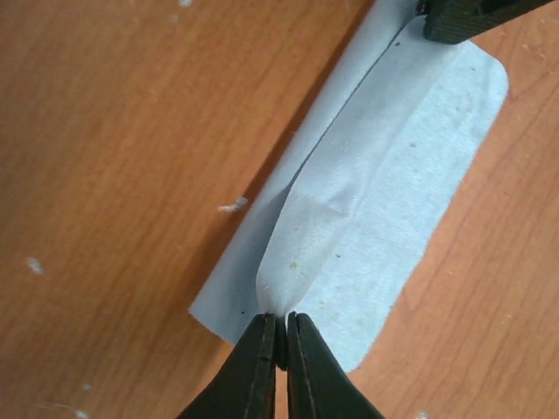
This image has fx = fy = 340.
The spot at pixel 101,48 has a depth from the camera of 11.3 cm.
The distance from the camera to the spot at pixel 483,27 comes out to 10.6 cm.
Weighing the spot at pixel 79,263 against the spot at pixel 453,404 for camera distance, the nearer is the spot at pixel 79,263.
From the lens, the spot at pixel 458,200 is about 13.5 cm away.
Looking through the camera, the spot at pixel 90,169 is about 11.4 cm away.
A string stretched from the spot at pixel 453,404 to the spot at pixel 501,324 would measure 3.8 cm.
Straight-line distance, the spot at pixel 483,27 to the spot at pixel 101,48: 12.4 cm.
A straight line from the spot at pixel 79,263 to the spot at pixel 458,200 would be 14.2 cm long.
